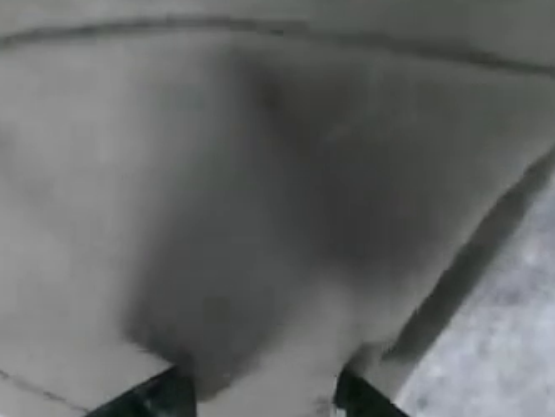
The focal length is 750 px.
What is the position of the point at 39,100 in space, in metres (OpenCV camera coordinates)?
(-0.034, -0.015, 0.109)

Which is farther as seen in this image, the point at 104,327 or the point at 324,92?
the point at 104,327

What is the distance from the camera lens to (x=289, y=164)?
111 millimetres

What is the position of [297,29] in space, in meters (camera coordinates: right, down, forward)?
(0.003, -0.023, 0.100)

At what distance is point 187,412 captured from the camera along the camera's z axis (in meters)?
0.122

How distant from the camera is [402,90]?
103mm

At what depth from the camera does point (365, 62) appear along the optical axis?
0.102m

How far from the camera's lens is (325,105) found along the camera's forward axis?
105 mm

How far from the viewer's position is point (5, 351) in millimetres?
133

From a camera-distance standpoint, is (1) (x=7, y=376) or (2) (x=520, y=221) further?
(1) (x=7, y=376)

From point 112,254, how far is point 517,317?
0.069 metres

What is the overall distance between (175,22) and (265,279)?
4.3cm

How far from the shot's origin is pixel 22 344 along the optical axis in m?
0.132

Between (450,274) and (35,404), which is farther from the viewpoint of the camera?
(35,404)

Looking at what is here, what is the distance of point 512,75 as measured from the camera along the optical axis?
3.94 inches

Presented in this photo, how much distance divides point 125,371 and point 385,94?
0.069 metres

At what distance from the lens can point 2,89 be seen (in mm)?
108

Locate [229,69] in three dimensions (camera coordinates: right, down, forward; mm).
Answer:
(-7, -19, 103)

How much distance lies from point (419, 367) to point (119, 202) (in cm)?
6.2

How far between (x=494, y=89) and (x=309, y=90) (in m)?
0.024
